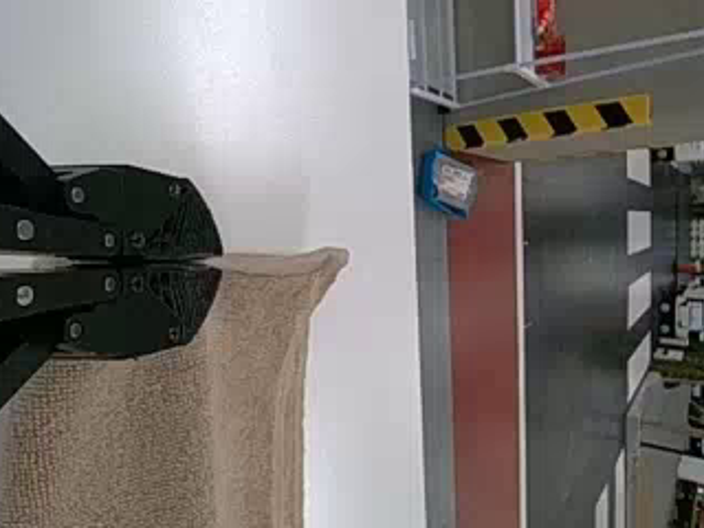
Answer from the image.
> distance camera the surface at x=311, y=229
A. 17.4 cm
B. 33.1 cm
B
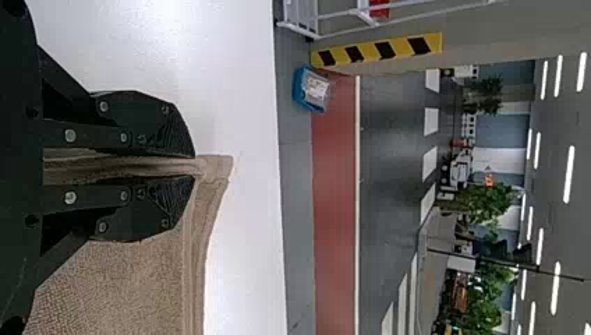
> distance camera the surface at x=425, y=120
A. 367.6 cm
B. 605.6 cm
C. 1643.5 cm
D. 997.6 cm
B
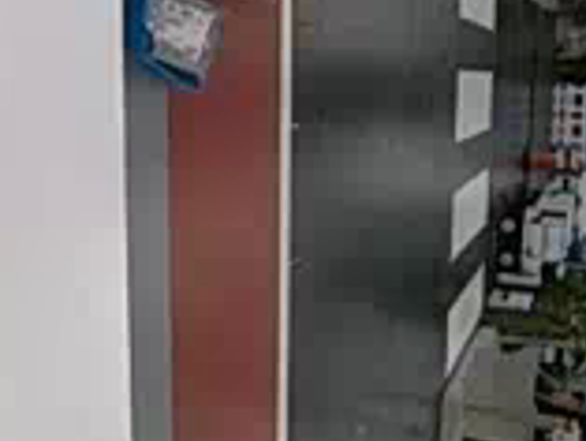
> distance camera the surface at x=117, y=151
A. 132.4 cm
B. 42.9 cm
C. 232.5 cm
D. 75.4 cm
B
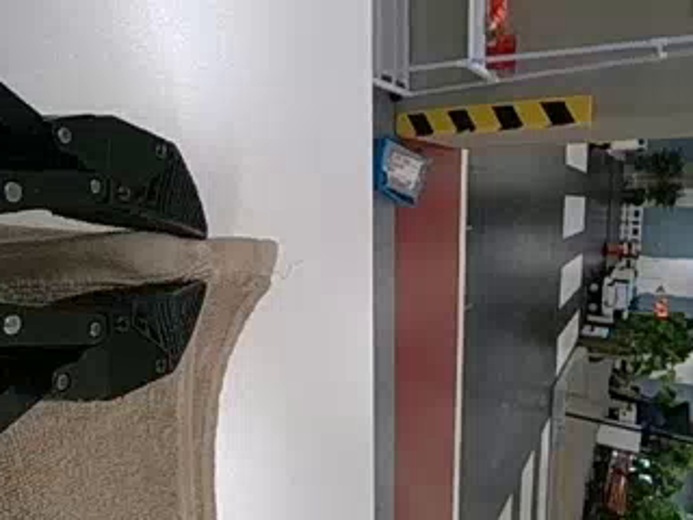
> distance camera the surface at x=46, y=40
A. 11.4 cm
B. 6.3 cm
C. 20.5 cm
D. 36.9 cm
C
